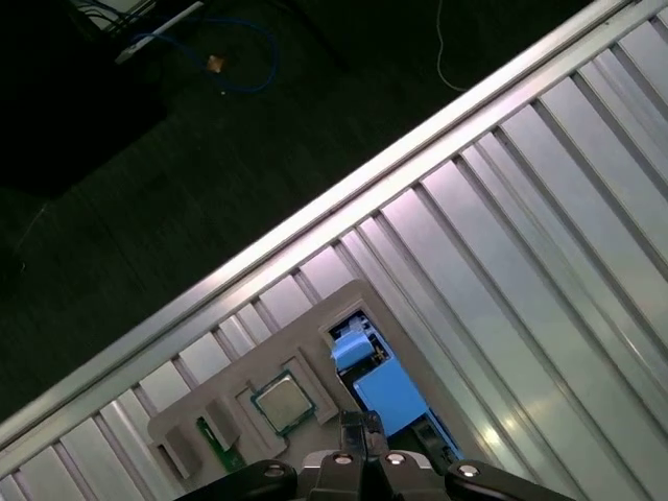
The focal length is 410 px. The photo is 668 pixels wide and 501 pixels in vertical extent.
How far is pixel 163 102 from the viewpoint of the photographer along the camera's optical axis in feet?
3.85

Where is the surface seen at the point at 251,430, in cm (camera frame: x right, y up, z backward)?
(-6.2, -13.2, -30.8)

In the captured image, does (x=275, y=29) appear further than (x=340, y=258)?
Yes

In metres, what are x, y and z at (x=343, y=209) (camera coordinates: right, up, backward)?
(0.008, 0.037, -0.334)

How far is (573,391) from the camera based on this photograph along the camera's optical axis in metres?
0.32

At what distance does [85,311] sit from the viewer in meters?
1.14

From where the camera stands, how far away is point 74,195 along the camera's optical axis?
116.2 cm

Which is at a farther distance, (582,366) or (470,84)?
(470,84)

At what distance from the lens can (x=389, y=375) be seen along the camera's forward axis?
172 mm

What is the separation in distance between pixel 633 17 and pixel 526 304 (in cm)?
25.0

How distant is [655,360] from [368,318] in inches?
9.07

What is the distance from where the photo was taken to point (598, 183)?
1.069 ft

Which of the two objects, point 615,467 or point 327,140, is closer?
point 615,467

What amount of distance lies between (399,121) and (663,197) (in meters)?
0.89

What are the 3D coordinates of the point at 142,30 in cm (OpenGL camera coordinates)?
(-50.4, 59.0, -107.4)

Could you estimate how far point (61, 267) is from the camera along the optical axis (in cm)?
115.1

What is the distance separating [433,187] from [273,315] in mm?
163

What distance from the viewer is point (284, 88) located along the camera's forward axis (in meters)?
1.17

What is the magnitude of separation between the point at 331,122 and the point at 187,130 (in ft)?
1.34

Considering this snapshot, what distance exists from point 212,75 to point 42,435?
108.0 cm

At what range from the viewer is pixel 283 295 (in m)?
0.33
